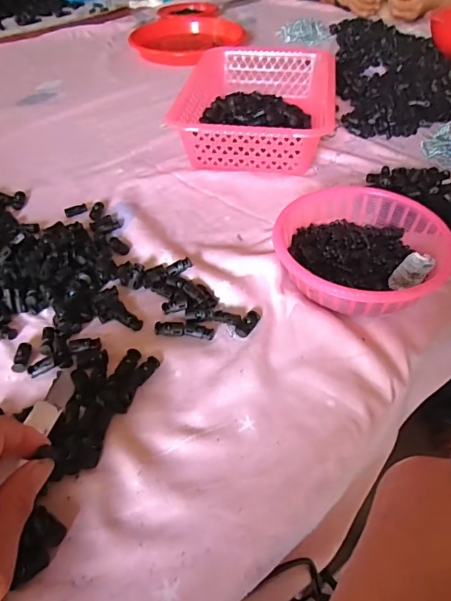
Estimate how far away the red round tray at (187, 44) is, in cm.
96.3
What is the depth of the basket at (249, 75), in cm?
66.3
